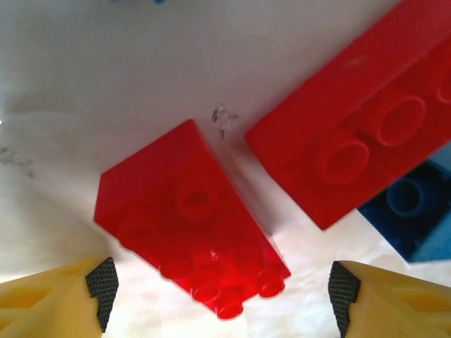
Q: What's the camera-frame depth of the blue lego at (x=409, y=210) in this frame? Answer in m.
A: Roughly 0.090 metres.
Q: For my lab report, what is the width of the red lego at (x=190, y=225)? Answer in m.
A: Best guess: 0.030 metres.
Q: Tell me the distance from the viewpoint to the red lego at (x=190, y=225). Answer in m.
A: I'd say 0.072 metres.
